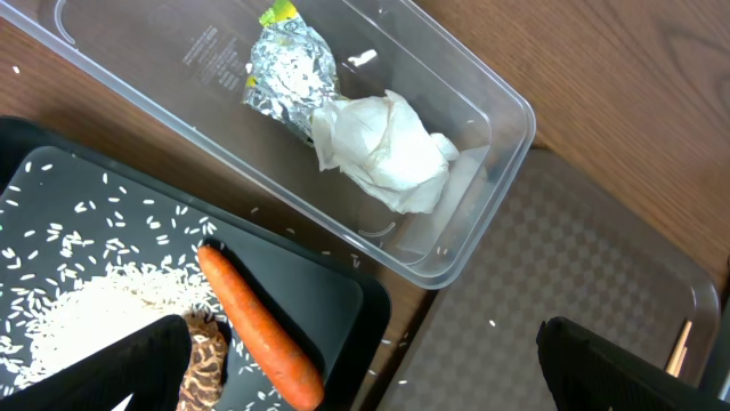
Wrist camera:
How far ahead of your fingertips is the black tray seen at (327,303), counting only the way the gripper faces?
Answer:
I'd say 15.4 cm.
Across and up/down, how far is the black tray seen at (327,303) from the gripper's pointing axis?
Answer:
The sideways and vertical offset from the gripper's axis to the black tray seen at (327,303) is 3.0 cm to the left and 12.3 cm down.
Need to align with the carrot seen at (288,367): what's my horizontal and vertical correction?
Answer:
5.4 cm to the left and 13.8 cm down in the end effector's frame.
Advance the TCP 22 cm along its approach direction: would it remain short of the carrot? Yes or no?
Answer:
no
